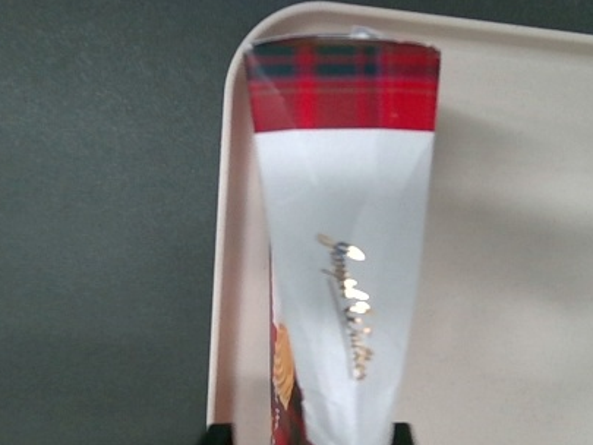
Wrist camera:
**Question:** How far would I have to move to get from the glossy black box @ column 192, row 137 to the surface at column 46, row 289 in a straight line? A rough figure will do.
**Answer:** The camera can't see the glossy black box from here.

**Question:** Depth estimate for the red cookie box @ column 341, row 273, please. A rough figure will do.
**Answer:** Its depth is about 12 centimeters.

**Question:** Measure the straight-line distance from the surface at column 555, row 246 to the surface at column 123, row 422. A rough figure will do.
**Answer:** roughly 19 centimeters

